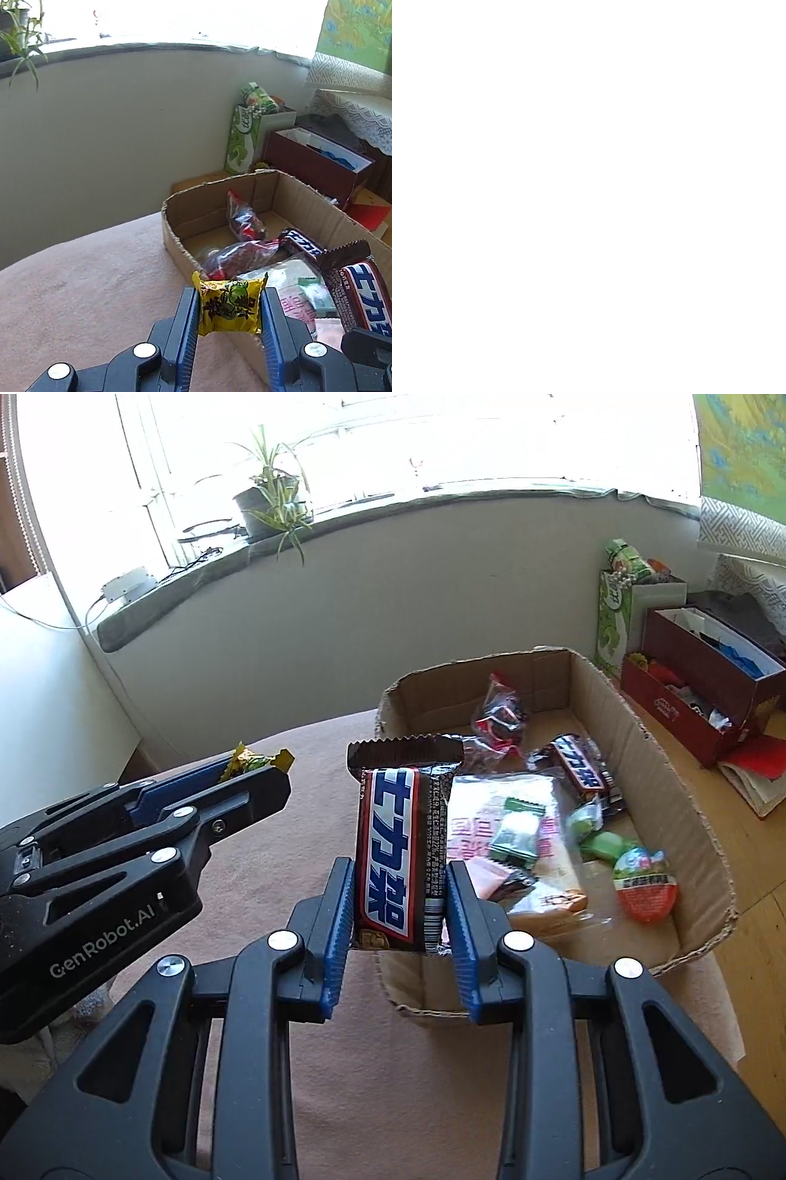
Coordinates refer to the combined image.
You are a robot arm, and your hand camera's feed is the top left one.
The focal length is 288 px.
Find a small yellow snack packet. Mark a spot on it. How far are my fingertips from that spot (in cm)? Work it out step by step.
Where the fingertips would meet: at (230, 297), depth: about 13.1 cm
Small yellow snack packet: at (231, 307), depth: about 11.5 cm
Forward = object depth - fingertip depth = 11.5 - 13.1 = -1.6 cm
Right of the fingertips: about 0.1 cm
Down from the fingertips: about 0.0 cm
Total distance = sqrt(forward^2 + right^2 + down^2) = sqrt((-1.6)^2 + 0.1^2 + 0.0^2) = 1.6 cm
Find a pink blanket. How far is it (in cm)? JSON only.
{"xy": [26, 313], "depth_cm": 21.4}
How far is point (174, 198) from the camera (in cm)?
28.9
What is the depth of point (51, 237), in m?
0.667
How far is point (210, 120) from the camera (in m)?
0.845
